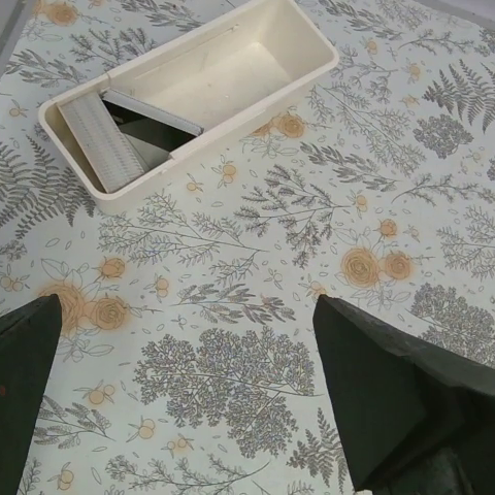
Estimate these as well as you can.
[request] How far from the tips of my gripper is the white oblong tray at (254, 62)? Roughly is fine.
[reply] 39 cm
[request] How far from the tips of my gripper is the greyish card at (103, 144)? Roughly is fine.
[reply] 24 cm
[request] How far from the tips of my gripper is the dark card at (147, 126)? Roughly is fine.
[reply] 27 cm
